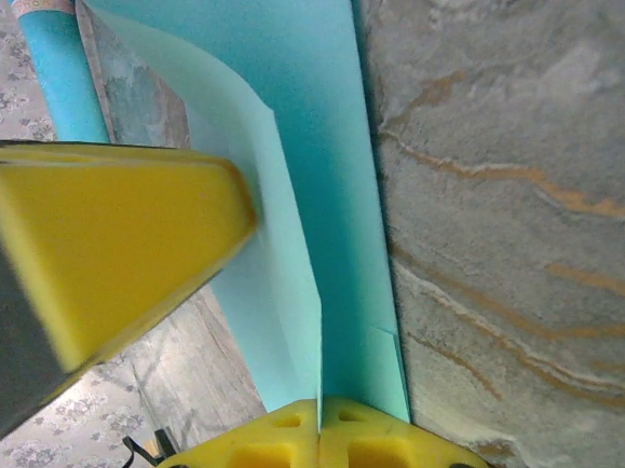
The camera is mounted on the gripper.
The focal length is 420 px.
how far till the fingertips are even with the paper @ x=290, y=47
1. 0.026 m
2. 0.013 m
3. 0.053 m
2.

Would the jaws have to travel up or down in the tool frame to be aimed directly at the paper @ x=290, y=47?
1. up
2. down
1.

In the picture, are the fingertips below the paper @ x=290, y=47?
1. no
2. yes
2.

